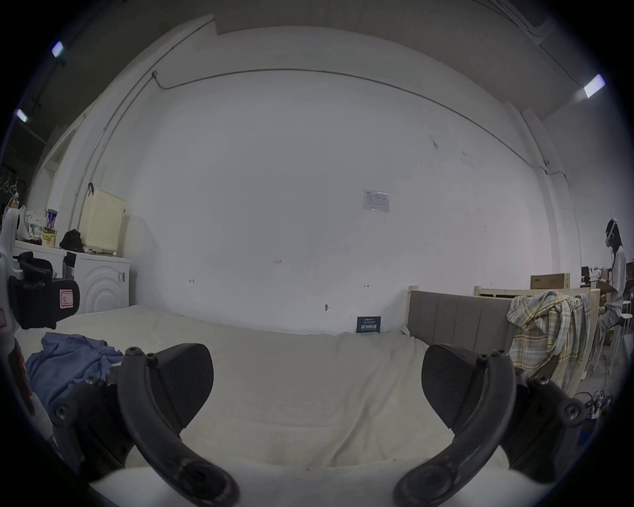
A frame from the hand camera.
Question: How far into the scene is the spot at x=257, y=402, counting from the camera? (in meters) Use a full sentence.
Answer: The range from the camera to the spot at x=257, y=402 is 0.41 m.

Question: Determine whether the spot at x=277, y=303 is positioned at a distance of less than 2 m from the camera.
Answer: yes

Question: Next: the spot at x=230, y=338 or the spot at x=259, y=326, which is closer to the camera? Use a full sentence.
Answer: Of the spot at x=230, y=338 and the spot at x=259, y=326, the shallower in depth is the spot at x=230, y=338.

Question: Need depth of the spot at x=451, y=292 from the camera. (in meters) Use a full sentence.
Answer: From the lens, the spot at x=451, y=292 is about 1.33 m away.

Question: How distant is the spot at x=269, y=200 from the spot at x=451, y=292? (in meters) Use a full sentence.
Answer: The estimated distance from the spot at x=269, y=200 to the spot at x=451, y=292 is 1.66 m.

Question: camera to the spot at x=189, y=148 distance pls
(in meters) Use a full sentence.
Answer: The spot at x=189, y=148 has a depth from the camera of 1.29 m.

